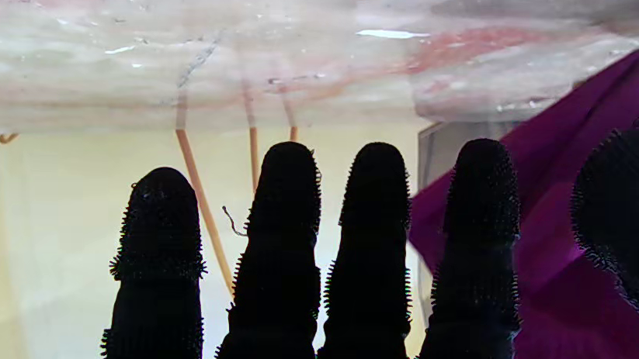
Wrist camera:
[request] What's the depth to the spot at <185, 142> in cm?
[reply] 56.2 cm.
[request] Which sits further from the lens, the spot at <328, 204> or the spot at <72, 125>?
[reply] The spot at <328, 204>.
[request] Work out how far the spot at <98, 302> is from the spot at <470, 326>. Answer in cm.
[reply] 51.2 cm.
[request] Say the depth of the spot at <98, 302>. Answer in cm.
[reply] 50.2 cm.
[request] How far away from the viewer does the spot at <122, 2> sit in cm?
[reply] 16.8 cm.
